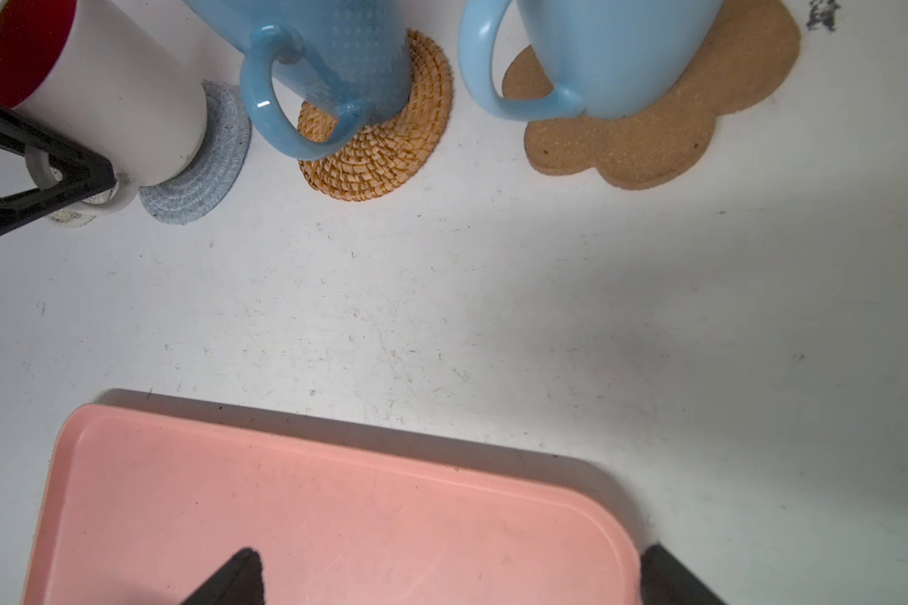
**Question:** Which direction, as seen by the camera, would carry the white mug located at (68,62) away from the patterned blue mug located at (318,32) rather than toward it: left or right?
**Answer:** Left.

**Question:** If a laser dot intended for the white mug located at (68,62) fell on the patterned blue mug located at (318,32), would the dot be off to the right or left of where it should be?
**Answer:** Right.

